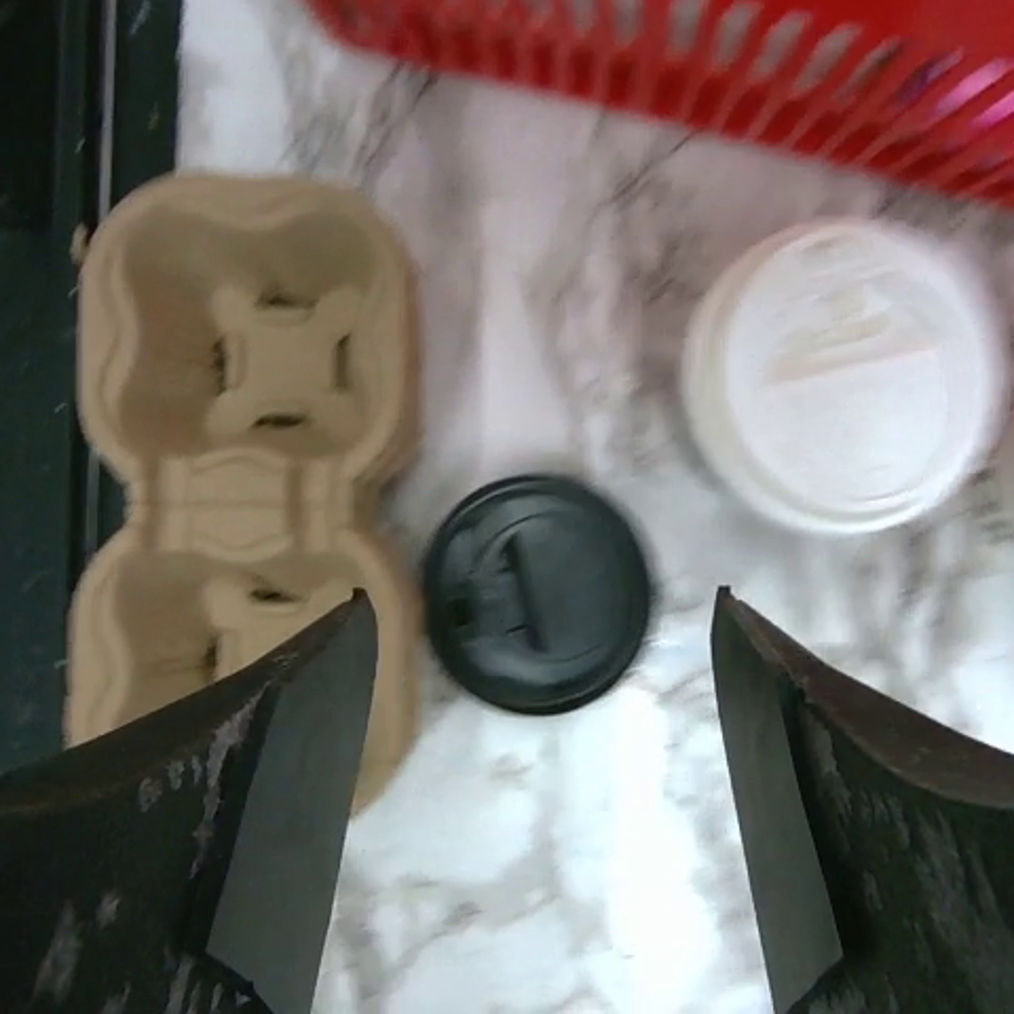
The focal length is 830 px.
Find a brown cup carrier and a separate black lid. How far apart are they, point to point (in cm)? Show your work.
Brown cup carrier: pixel (248, 360), depth: about 30.5 cm
Separate black lid: pixel (535, 569), depth: about 33.0 cm
Gap in the image plane: about 13.1 cm
Depth gap = 33.0 - 30.5 = 2.5 cm
Distance = sqrt(gap in the image plane^2 + depth gap^2) = sqrt(13.1^2 + 2.5^2) = 13.3 cm
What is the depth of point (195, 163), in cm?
33.3
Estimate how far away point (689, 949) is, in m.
0.338
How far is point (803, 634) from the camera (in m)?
0.342
